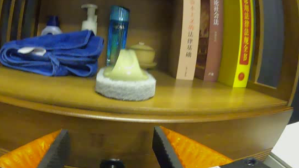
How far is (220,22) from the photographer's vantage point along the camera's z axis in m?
0.40

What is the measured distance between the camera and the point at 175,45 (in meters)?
0.47

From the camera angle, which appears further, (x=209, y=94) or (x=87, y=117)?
(x=209, y=94)

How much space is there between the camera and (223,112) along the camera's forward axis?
220mm

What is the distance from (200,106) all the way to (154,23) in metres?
0.41

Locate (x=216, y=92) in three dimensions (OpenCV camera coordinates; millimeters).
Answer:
(122, 20, 312)

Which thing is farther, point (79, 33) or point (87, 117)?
point (79, 33)

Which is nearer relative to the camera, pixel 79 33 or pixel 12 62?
pixel 12 62

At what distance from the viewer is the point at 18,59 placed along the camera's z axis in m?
0.27

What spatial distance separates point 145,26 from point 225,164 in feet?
1.75

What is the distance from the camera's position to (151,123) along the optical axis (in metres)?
0.18

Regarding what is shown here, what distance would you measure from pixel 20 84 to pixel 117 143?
15.9cm

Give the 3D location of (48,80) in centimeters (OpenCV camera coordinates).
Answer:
(-15.6, -0.3, 25.1)

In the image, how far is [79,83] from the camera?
26.7 cm

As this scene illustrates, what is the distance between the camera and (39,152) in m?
0.10

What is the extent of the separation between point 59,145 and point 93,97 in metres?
0.10

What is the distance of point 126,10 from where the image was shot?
46.2 centimetres
